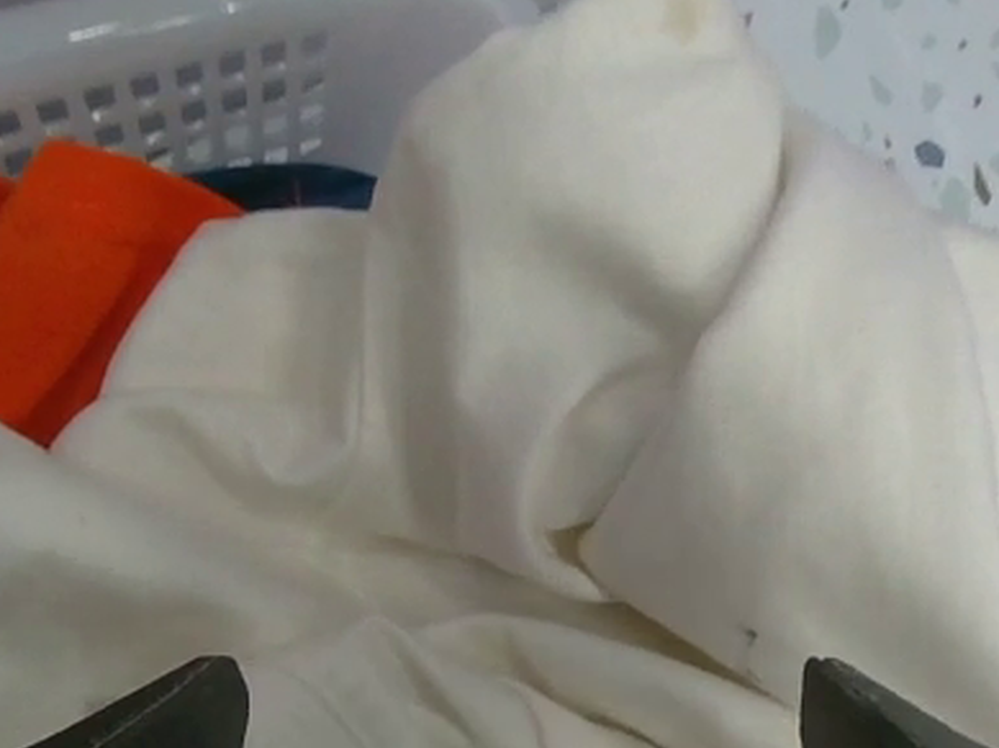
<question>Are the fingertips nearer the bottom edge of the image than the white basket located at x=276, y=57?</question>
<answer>yes</answer>
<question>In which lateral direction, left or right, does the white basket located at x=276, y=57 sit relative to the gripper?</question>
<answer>left</answer>
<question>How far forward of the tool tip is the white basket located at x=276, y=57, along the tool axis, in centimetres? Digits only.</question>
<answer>16.1</answer>
